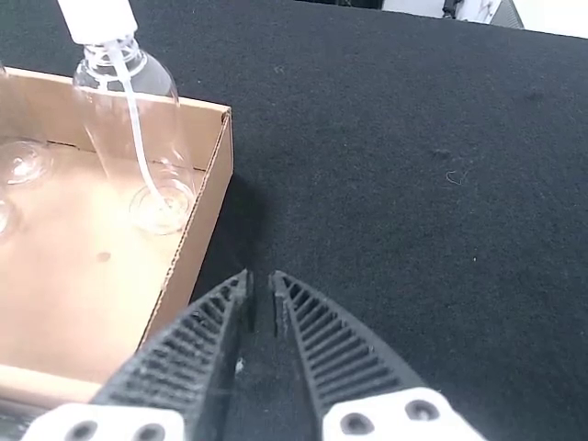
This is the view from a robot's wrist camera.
distance camera the spot at pixel (337,386)
around 0.088 m
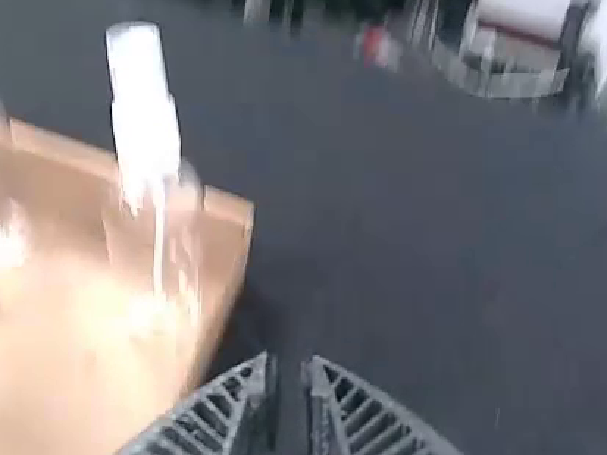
distance camera the spot at pixel (443,207)
around 0.437 m
